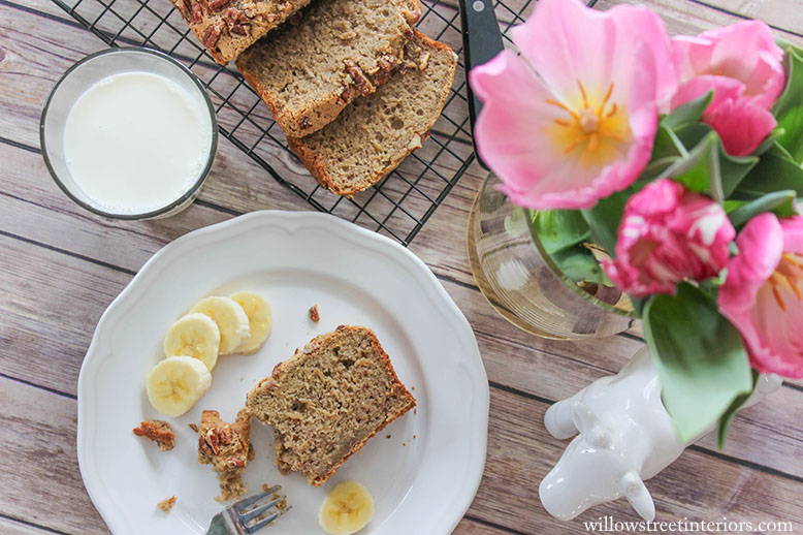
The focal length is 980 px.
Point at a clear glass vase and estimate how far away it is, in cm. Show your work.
Position in the image: (536, 277)
Endpoints: (470, 219), (608, 335)
Span in the image = sqrt((608 - 470)^2 + (335 - 219)^2) = 180 px
Actual span ≈ 7.6 cm
Depth = focal length * actual span / span in the image = 980 * 7.6 / 180 = 41.4 cm
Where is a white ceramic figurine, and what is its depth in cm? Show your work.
Position in the image: (615, 441)
Endpoints: (541, 499), (772, 375)
Span in the image = sqrt((772 - 541)^2 + (499 - 375)^2) = 262 px
Actual span ≈ 12.1 cm
Depth = focal length * actual span / span in the image = 980 * 12.1 / 262 = 45.3 cm
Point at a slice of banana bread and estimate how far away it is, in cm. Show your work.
Position in the image: (328, 402)
Endpoints: (275, 458), (384, 352)
Span in the image = sqrt((384 - 275)^2 + (458 - 352)^2) = 152 px
Actual span ≈ 7.8 cm
Depth = focal length * actual span / span in the image = 980 * 7.8 / 152 = 50.3 cm
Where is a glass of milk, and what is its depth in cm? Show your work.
Position in the image: (130, 134)
Endpoints: (50, 95), (206, 174)
Span in the image = sqrt((206 - 50)^2 + (174 - 95)^2) = 175 px
Actual span ≈ 8.8 cm
Depth = focal length * actual span / span in the image = 980 * 8.8 / 175 = 49.3 cm
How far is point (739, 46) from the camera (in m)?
0.319
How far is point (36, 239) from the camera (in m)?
0.523
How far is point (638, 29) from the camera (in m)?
0.308
